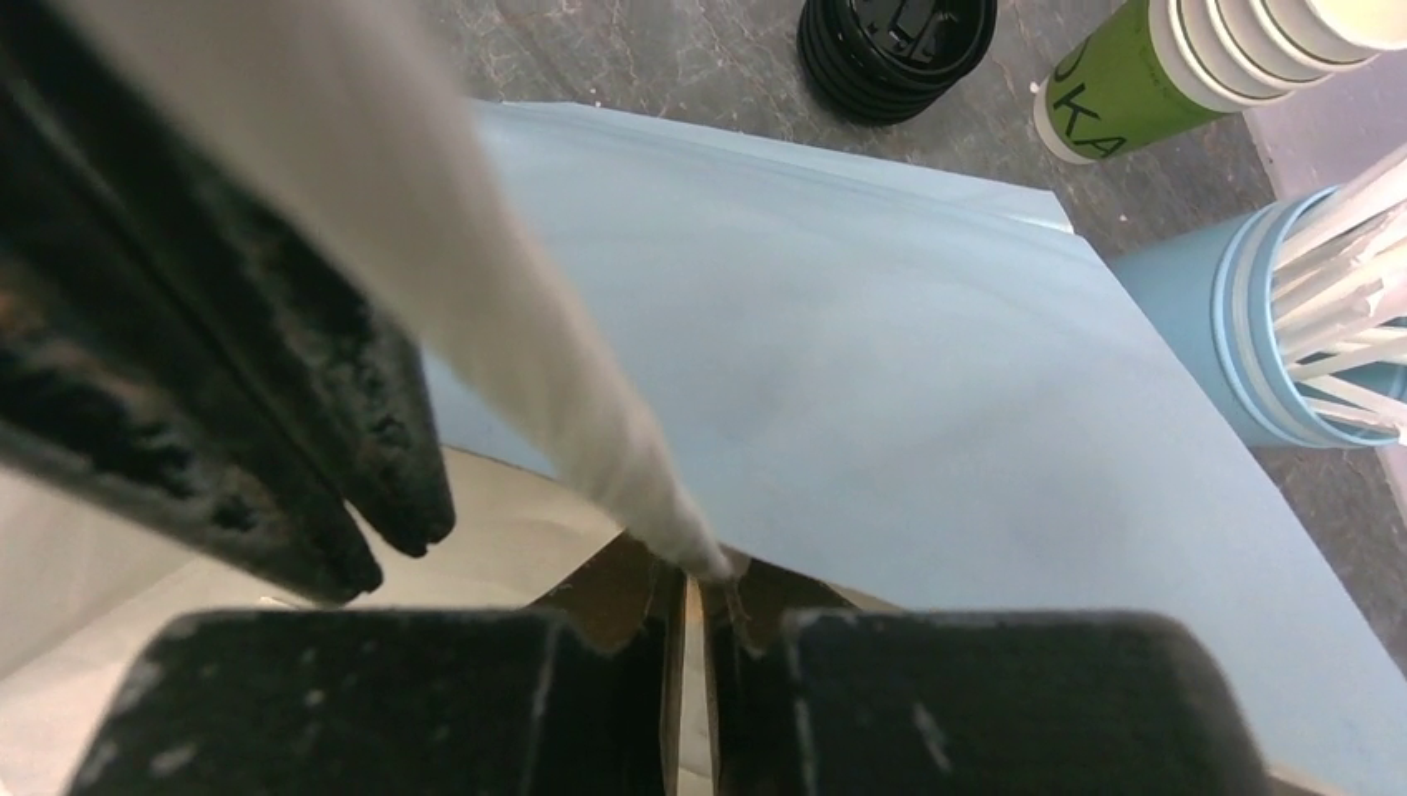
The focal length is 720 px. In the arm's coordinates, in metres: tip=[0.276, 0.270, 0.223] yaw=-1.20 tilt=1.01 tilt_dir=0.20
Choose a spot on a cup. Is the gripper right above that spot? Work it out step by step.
Cup: pixel (1193, 281)
Where the gripper would land: (587, 474)
Gap right in the image ≈ 0.240 m
Gap up in the image ≈ 0.081 m
Image right, in the arm's axes = (cos(yaw), sin(yaw)) = (cos(-1.20), sin(-1.20)) = (0.362, -0.932)
Image up, in the arm's axes = (-sin(yaw), cos(yaw)) = (0.932, 0.362)
Move = gap right × image right + gap up × image up = 0.240 × (0.362, -0.932) + 0.081 × (0.932, 0.362) = (0.162, -0.194) m
Target = tip + move = (0.276, 0.270) + (0.162, -0.194) = (0.438, 0.076) m
Distance to move = √(0.162² + (-0.194)²) = 0.253 m
Lined up (within 0.02 m)? 0.253 ≥ 0.02, so no
